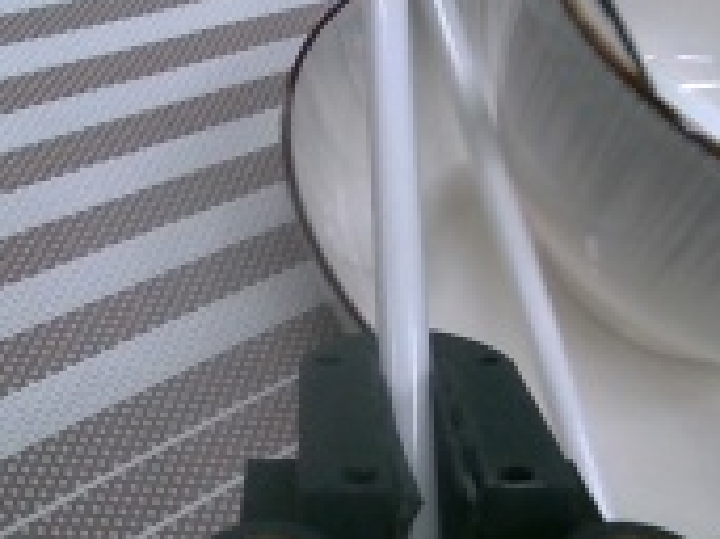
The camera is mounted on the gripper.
- viewer distance to point (204, 334): 182 mm
- dist point (637, 389) to point (128, 115): 132 mm
- 3D distance between point (44, 275) and point (658, 263): 116 mm
- point (650, 40) ↔ point (52, 221) distance: 140 mm
- point (44, 275) range from camera: 181 mm
- measured depth of point (128, 115): 220 mm
- estimated depth of point (650, 40): 218 mm
- depth reading for point (52, 221): 191 mm
